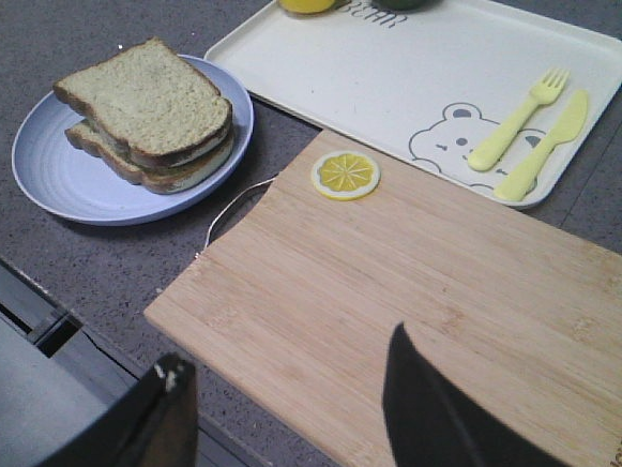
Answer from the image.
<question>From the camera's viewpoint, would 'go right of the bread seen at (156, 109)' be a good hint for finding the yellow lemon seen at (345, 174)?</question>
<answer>yes</answer>
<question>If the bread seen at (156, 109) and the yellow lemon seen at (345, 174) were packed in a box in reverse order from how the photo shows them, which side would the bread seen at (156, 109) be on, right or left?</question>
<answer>right</answer>
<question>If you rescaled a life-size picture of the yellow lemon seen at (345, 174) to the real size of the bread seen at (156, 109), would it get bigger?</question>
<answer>yes</answer>
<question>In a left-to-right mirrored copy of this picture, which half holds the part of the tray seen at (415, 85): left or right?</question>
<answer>left</answer>
